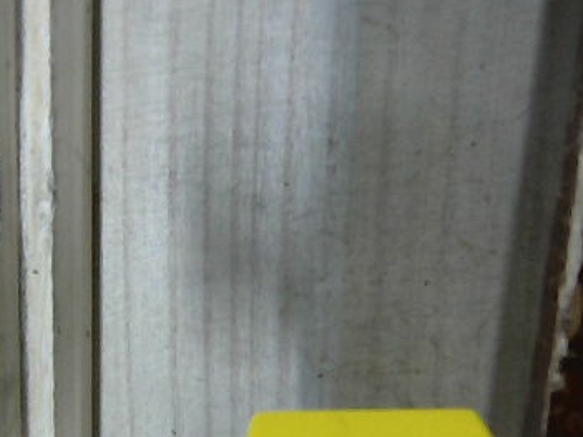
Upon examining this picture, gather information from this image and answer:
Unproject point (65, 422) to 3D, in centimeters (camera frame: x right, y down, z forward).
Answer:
(-6.3, 5.7, 21.5)

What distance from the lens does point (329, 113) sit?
229 mm

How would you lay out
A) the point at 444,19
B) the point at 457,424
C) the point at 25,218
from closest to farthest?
the point at 457,424
the point at 25,218
the point at 444,19

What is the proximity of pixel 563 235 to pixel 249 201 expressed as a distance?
106 millimetres

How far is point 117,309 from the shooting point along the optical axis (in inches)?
9.42

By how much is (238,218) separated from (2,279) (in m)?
0.073

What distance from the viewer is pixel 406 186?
0.761 ft

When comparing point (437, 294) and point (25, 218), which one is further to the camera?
point (437, 294)

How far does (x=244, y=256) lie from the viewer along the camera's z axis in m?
0.236

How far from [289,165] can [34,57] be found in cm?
7.7

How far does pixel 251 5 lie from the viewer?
0.225m

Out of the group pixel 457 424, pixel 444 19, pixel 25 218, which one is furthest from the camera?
pixel 444 19

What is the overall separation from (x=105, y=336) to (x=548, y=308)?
14.0cm

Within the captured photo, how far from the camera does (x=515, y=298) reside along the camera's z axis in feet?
0.777

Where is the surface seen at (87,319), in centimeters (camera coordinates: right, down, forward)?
(-6.1, 3.1, 23.4)

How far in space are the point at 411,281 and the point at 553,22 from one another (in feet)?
0.281

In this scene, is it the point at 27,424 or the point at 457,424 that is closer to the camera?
the point at 457,424

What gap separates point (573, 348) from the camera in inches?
5.96

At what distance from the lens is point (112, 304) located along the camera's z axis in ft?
0.784

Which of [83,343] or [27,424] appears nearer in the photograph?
[27,424]

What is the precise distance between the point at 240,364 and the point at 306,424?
0.310 feet

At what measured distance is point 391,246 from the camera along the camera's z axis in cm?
23.5

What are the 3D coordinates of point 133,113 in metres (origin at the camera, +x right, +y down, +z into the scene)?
(-0.046, -0.030, 0.230)
